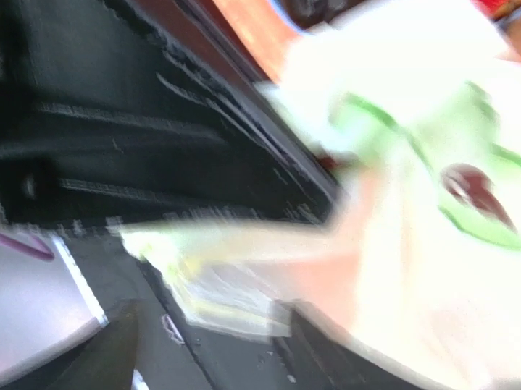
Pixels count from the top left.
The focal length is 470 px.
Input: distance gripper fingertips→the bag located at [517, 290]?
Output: 20.5 cm
